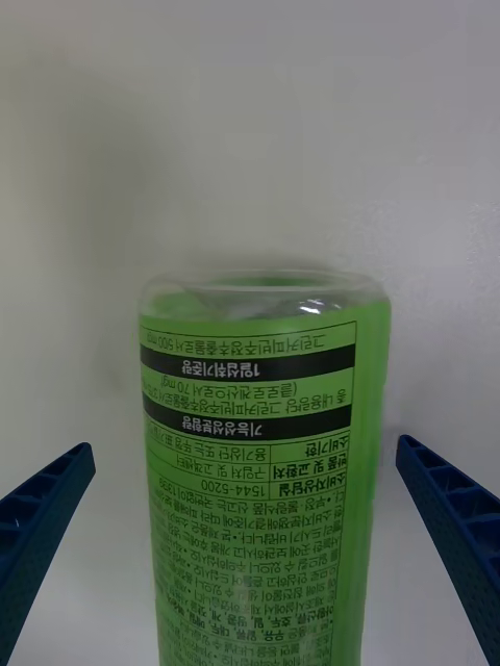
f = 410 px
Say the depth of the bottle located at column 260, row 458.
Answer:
around 8.4 centimetres
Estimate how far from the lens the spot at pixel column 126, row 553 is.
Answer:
around 16.7 centimetres
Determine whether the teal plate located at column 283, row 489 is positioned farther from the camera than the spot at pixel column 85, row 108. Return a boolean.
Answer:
teal plate not found
